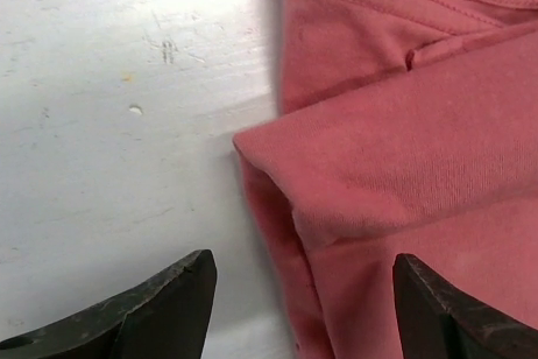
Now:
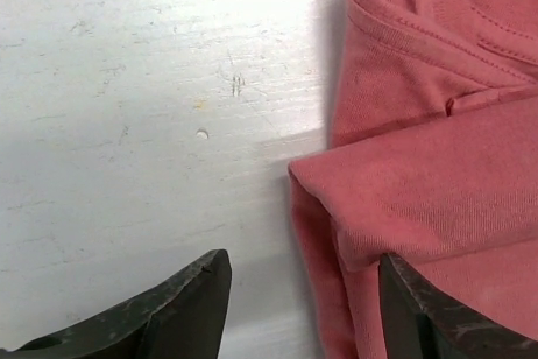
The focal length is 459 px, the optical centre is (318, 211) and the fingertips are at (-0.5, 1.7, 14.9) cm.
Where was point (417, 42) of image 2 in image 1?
out of view
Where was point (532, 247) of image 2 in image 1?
[507, 207]
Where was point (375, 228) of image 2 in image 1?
[333, 201]
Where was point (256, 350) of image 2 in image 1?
[224, 335]
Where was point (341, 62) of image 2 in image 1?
[283, 17]
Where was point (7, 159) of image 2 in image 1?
out of view
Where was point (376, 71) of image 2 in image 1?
[322, 24]
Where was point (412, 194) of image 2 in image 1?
[372, 161]
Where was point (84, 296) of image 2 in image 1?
[25, 298]
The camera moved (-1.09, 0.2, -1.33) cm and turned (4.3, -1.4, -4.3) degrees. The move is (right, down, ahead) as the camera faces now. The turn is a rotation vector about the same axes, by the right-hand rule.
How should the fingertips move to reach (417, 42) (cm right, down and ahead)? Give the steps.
Same point in image 1: out of view, so can't triangulate
Depth ≈ 14.5 cm
Right of the camera = (x − centre x) × depth ÷ focal length = (417 − 318) × 14.5 ÷ 459 = 3.1 cm
Down from the camera = (y − centre y) × depth ÷ focal length = (42 − 211) × 14.5 ÷ 459 = -5.3 cm
From the fingertips = (right, down, depth) − fingertips = (3.1, -5.3, 14.5) − (-0.5, 1.7, 14.9) = (3.6, -7.0, -0.4) cm
If I closed now, would that point be between the fingertips? no
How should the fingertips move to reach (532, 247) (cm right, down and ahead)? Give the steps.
Same point in image 1: (507, 207)
Lens distortion: small
With the camera's turn undone = (507, 207) rotated by (-4.3, 1.4, 4.3) degrees = (519, 256)
Parallax in x = 519 − 532 = -13 px
Pixels from centre = 519 − 318 = 201 px
Depth = (focal length × move right − pixels from centre × move ahead) ÷ parallax = (459 × (-1.09) − 201 × (-1.33)) ÷ (-13) = (-500.31 − (-267.33)) ÷ (-13) = -232.98 ÷ (-13) = 17.9 cm
Right of the camera = (x − centre x) × depth ÷ focal length = (532 − 318) × 17.9 ÷ 459 = 8.3 cm
Down from the camera = (y − centre y) × depth ÷ focal length = (247 − 211) × 17.9 ÷ 459 = 1.4 cm
From the fingertips = (right, down, depth) − fingertips = (8.3, 1.4, 17.9) − (-0.5, 1.7, 14.9) = (8.8, -0.3, 3.0) cm
If I closed now, would that point be between the fingertips? no
